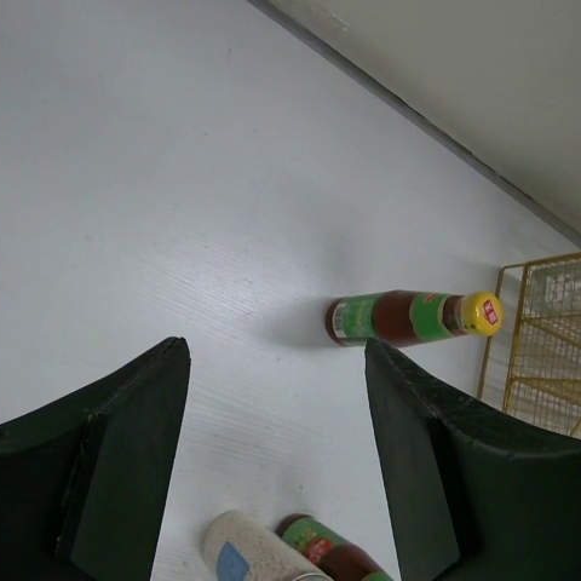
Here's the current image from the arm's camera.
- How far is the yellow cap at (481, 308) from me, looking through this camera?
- Roughly 34.0 cm from the viewpoint.
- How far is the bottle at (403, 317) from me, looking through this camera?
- Roughly 39.6 cm from the viewpoint.
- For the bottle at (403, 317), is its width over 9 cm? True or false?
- False
